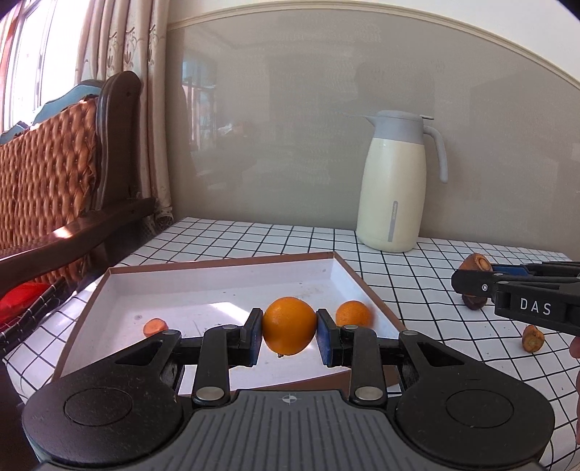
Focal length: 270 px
To slide the tall cream jug toward the small orange near (289,322), which way should I push it, right or left, from the camera's view?
Answer: Left.
Sweeping the tall cream jug closer to the small orange near (289,322): fingers go on which side of the tall cream jug, left or right, in the camera view?
Answer: Right.
After mirroring the image left-to-right, which would appear higher, the small orange near (289,322) or the tall cream jug?
Answer: The tall cream jug.
If a sonar at the camera pinged, whose echo would come back last, the tall cream jug or the small orange near (289,322)?
Answer: The tall cream jug.
If the camera may only move in a straight line, which of the tall cream jug or the small orange near (289,322) is the shorter trip to bump?
Answer: The small orange.
